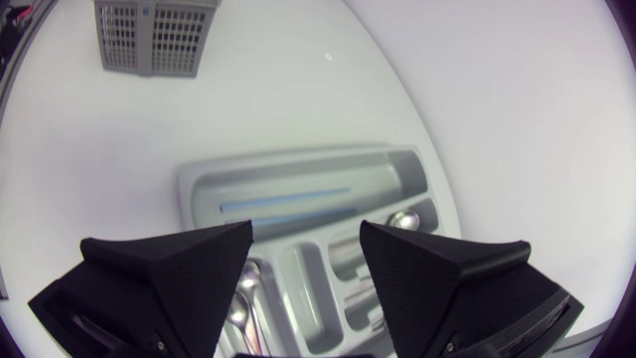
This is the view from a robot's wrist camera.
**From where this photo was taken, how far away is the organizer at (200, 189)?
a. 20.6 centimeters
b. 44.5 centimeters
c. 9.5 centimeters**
a.

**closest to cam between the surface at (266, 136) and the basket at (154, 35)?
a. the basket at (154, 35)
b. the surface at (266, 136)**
a.

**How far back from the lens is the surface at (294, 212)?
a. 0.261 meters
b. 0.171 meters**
a.

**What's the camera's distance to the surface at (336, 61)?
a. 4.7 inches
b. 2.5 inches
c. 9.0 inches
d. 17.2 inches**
d.

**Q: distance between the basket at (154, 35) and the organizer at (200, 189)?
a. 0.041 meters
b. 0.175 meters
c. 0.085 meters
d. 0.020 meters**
b.

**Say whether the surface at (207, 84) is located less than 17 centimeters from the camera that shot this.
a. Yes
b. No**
b.

